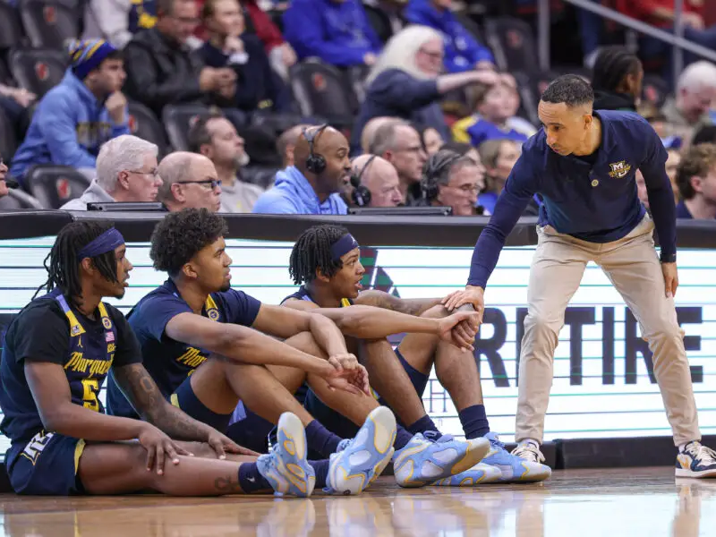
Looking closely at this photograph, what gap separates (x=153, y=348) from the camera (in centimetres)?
1084

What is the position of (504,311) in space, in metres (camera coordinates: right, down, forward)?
(0.73, 0.21, 12.99)

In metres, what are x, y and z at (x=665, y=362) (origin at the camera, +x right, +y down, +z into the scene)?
(1.37, 0.42, 11.59)

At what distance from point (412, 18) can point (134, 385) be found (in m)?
14.1

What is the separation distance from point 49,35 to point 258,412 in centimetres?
1007

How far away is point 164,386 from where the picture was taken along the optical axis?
1094cm

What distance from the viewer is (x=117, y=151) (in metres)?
13.6

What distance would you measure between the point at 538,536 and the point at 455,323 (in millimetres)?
3429

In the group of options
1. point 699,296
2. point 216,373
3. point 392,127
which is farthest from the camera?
point 392,127

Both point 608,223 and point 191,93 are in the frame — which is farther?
point 191,93

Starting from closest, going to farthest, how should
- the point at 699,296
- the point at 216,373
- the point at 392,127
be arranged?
the point at 216,373, the point at 699,296, the point at 392,127

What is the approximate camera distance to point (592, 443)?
13012mm

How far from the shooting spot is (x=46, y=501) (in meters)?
9.72

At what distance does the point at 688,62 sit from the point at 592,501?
694 inches

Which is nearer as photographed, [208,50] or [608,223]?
[608,223]

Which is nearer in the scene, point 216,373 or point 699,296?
point 216,373

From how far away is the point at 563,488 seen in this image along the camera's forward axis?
10552 mm

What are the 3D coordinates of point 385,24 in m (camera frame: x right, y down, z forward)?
(0.25, -2.22, 23.70)

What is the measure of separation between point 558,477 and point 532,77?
12.4 metres

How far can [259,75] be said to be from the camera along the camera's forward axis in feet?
65.8

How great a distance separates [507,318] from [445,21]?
11.4m

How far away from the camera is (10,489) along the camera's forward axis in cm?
1106

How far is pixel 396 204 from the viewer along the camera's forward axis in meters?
15.5
